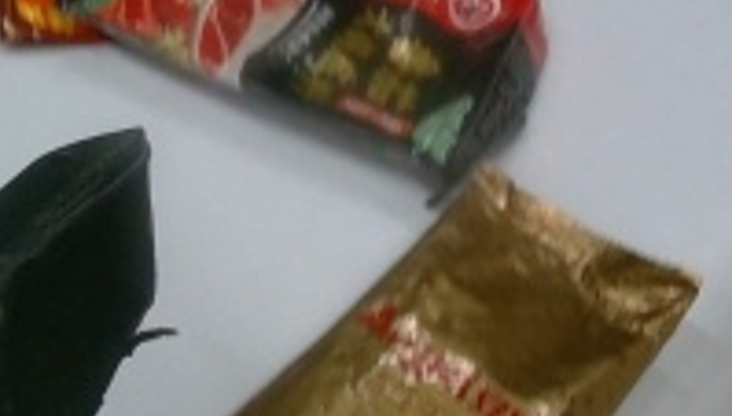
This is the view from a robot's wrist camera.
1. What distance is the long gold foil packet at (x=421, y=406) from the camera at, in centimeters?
About 23.8 centimeters.
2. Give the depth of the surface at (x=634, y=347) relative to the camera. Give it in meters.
About 0.261 meters.
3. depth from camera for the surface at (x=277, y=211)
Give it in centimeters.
About 31.3 centimeters.
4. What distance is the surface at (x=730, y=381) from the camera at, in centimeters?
About 28.5 centimeters.
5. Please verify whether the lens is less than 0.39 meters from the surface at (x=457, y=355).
Yes.
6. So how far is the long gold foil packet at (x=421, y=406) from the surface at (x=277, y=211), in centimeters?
About 10.6 centimeters.
